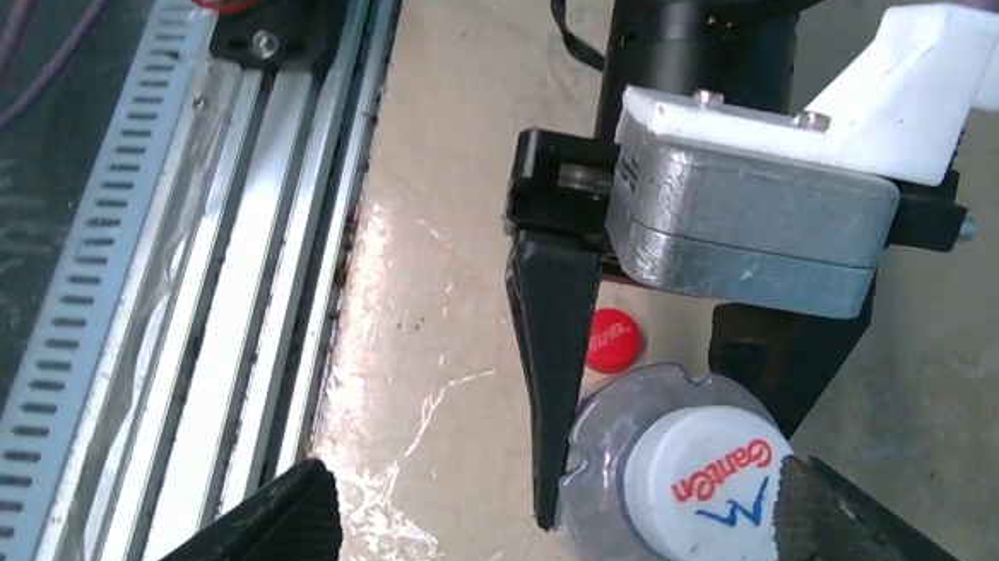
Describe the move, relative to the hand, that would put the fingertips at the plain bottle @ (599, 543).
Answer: Shift 0.9 centimeters to the right, 4.7 centimeters down and 3.1 centimeters forward.
